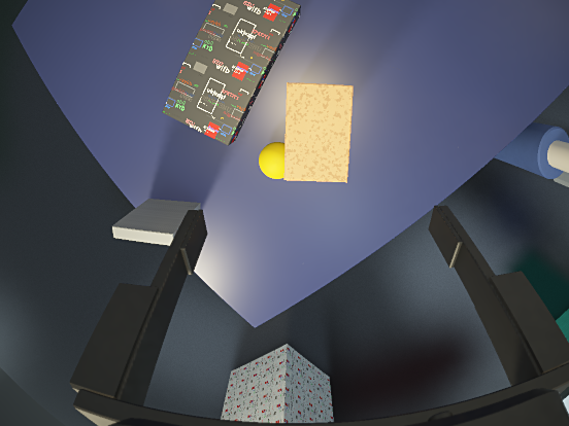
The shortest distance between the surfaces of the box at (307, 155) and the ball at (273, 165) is 0.2 inches.
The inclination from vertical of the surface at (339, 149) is 90°.
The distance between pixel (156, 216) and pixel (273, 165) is 6.5 inches.
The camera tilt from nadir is 21°.
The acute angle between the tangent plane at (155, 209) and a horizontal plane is 90°.
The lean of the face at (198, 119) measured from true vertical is 90°.
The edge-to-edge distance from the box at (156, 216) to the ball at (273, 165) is 4.3 inches.
